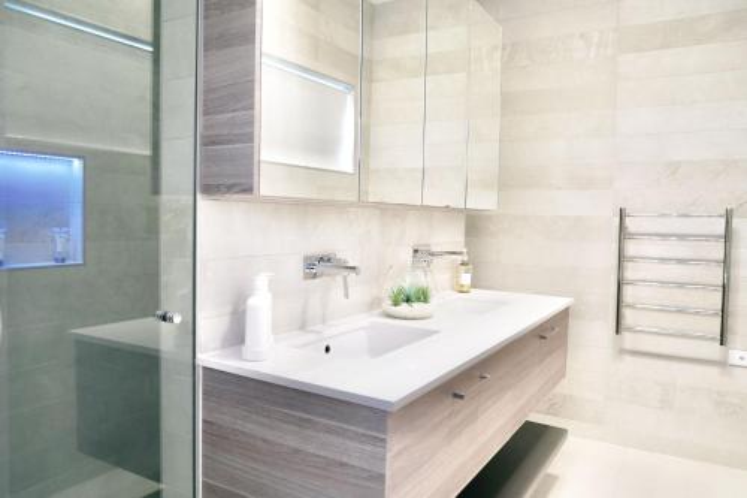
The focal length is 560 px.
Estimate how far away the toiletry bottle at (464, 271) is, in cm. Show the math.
Edge pixels: (465, 254), (463, 292)
True size ≈ 20.7 cm
Apparent size = √((465 - 463)² + (292 - 254)²) = 38 px
Depth = focal length · true size / apparent size = 560 · 20.7 / 38 = 305.1 cm
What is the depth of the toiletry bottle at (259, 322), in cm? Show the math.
Edge pixels: (263, 272), (256, 361)
True size ≈ 23.5 cm
Apparent size = √((263 - 256)² + (361 - 272)²) = 89 px
Depth = focal length · true size / apparent size = 560 · 23.5 / 89 = 147.9 cm
